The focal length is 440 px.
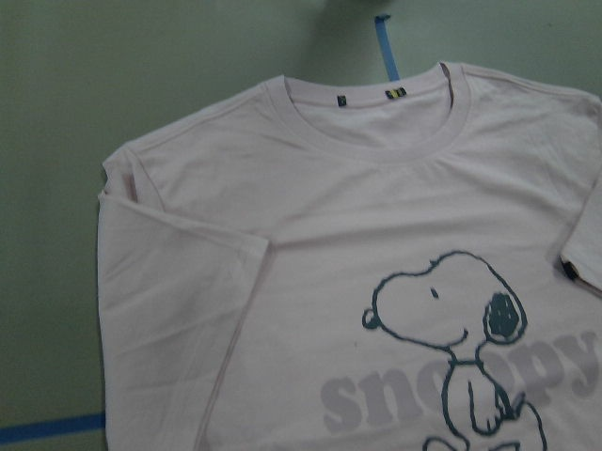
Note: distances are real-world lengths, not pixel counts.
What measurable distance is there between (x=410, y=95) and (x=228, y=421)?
1.037 ft

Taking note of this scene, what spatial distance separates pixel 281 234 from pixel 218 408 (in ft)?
0.434

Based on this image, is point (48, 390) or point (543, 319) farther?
point (543, 319)

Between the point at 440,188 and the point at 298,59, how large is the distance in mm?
181

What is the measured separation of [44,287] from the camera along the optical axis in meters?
0.315

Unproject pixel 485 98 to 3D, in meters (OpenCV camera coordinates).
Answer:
(0.174, -0.123, 0.413)

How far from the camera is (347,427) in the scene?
0.292 meters

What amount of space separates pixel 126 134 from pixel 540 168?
1.182ft

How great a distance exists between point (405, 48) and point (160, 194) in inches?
10.86

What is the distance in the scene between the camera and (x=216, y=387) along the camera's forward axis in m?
0.296

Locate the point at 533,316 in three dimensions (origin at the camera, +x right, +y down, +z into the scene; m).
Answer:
(0.176, 0.067, 0.331)

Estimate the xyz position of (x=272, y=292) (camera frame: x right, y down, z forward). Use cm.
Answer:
(-2.2, 4.8, 32.4)

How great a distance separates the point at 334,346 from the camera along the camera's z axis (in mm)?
312

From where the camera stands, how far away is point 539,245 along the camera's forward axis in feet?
1.165

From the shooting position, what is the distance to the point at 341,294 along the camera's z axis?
32.7 cm

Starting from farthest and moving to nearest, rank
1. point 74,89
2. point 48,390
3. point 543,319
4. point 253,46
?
1. point 253,46
2. point 74,89
3. point 543,319
4. point 48,390

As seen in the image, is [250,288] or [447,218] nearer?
[250,288]

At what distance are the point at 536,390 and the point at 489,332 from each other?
0.161 ft

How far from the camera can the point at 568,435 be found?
299 mm

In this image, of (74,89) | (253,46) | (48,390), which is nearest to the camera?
(48,390)

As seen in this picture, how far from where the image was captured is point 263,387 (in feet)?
0.976

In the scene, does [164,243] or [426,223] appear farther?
[426,223]

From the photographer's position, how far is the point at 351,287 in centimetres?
32.9
